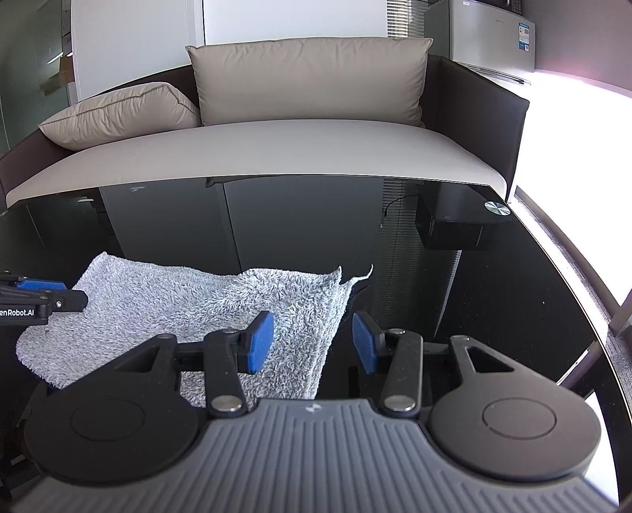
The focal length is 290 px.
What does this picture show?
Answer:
A robot gripper is held over a shiny black table with a grey cloth on it, in front of a beige and dark brown sofa.
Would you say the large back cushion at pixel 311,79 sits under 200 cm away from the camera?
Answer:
Yes.
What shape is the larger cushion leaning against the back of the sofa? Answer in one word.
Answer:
Rectangular
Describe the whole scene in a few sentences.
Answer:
A gripper with blue-tipped fingers reaches over a glossy black table, where a fluffy grey cloth is lying. Part of another dark device with a blue piece shows at the left edge. Behind the table is a sofa with a light seat, dark sides and two beige cushions, and a silver cabinet-like appliance stands behind its right end.
